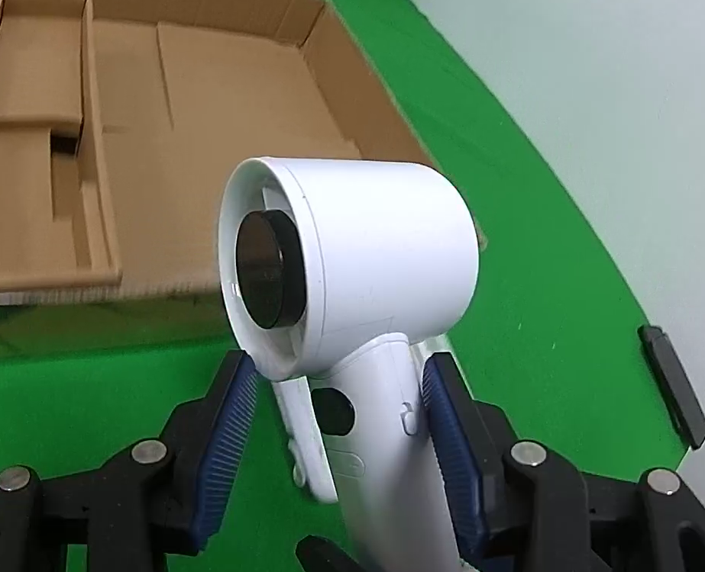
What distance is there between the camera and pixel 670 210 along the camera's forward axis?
1.745 feet

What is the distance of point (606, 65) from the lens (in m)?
0.564

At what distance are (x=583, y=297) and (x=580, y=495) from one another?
490mm

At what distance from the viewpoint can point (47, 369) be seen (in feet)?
0.639

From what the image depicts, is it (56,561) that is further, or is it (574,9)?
(574,9)

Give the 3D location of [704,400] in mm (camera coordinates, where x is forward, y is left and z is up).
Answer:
(514, -502, -180)

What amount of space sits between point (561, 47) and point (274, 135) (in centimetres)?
53.0

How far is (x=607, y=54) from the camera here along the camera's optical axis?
1.824ft

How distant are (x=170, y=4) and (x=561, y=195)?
0.575m

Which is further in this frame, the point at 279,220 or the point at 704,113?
the point at 704,113

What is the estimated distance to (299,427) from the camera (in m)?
0.244

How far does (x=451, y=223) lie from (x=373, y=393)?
48 mm

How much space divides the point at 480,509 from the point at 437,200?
7.9cm

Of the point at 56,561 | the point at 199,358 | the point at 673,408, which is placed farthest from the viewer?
the point at 673,408

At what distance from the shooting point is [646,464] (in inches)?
15.59

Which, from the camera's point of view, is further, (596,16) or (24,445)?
(596,16)

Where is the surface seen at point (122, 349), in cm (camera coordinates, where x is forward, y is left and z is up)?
(22.1, 11.9, -3.6)

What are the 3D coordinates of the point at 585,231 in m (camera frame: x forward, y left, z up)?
(0.614, -0.339, 0.072)

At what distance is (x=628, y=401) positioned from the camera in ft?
1.429

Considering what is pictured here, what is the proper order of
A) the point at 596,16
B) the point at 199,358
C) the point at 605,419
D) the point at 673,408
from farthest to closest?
1. the point at 596,16
2. the point at 673,408
3. the point at 605,419
4. the point at 199,358

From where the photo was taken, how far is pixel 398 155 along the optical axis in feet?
1.220

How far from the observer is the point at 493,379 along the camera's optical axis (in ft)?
1.157

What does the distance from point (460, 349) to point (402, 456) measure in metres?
0.255
